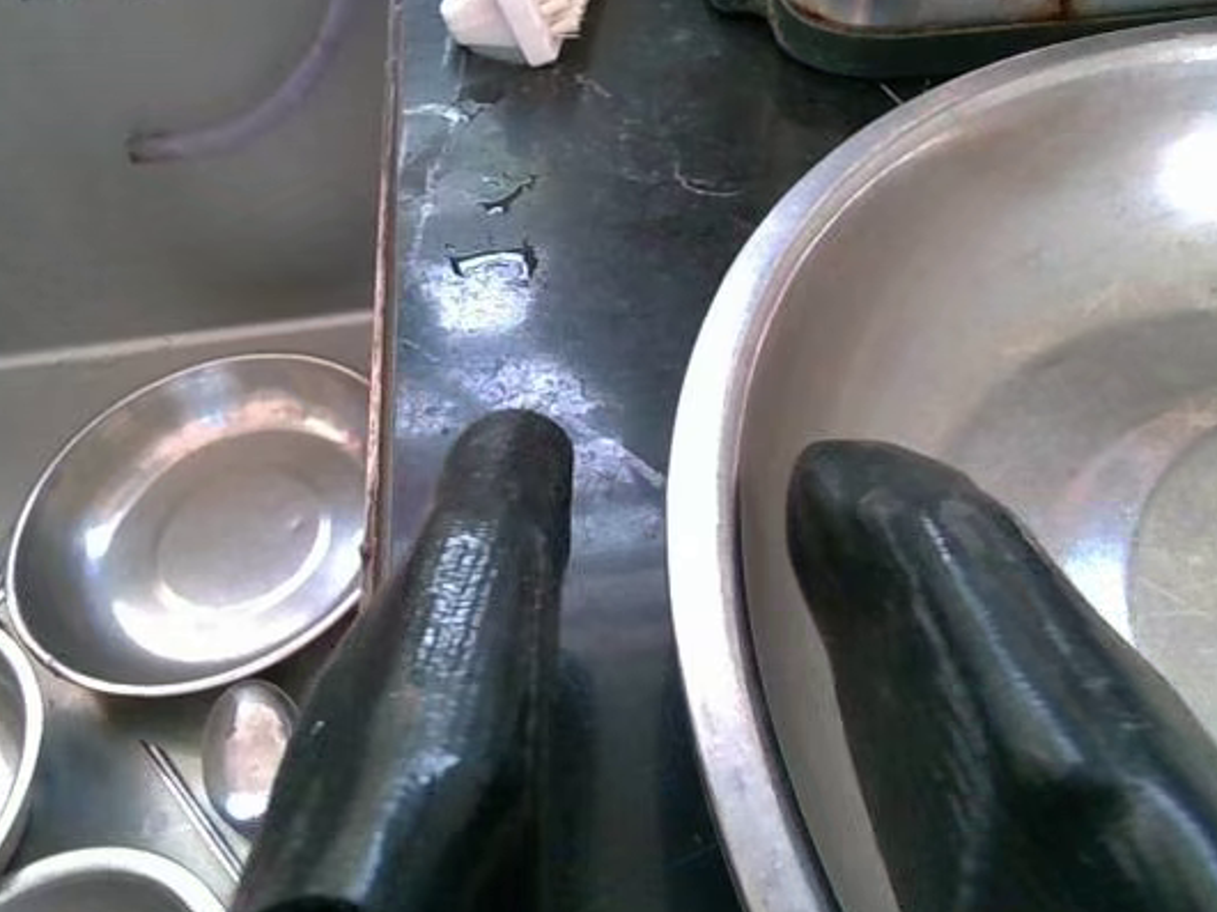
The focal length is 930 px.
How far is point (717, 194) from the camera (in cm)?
18.4
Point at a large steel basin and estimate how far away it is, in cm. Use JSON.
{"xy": [1009, 453], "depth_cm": 13.6}
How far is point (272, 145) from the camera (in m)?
0.420
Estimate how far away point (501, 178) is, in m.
0.193
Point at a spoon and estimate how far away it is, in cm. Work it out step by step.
Location: (244, 738)
Edge pixels: (216, 822), (263, 681)
Size in the image = sqrt((263 - 216)^2 + (822 - 681)^2) = 149 px
True size: about 5.2 cm
Depth = focal length * true size / size in the image = 930 * 5.2 / 149 = 32.5 cm
